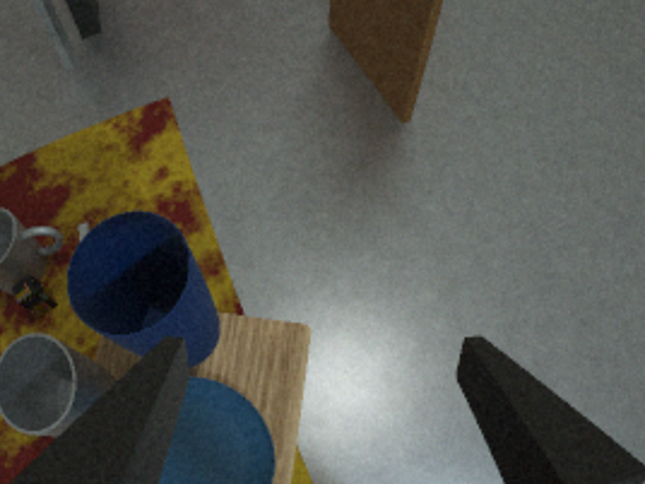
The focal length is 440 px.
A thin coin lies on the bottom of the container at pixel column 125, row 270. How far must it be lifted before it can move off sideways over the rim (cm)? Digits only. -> 15.5
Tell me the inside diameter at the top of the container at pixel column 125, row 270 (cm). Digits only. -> 9.5
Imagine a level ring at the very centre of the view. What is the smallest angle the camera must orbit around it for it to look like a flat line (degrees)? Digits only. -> 64
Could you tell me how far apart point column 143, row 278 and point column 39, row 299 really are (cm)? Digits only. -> 13.3
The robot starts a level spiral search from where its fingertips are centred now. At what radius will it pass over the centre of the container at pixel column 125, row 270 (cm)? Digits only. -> 15.9
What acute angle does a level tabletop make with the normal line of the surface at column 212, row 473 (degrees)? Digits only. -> 90
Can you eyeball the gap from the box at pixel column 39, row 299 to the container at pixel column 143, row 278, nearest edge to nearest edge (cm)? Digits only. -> 10.7
